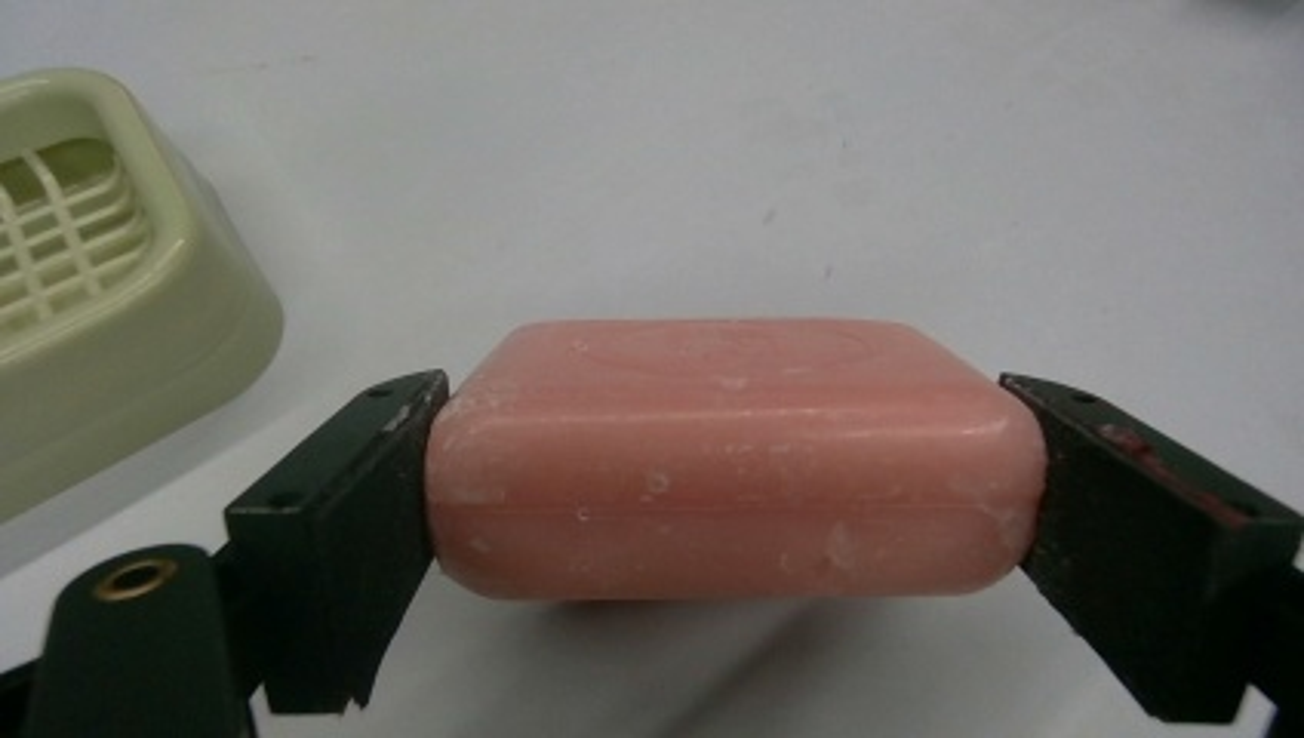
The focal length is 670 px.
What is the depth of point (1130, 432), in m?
0.074
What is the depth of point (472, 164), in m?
0.183
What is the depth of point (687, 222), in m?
0.172
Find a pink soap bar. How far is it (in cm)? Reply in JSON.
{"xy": [671, 456], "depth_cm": 7.2}
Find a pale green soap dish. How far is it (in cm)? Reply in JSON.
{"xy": [136, 299], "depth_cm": 11.9}
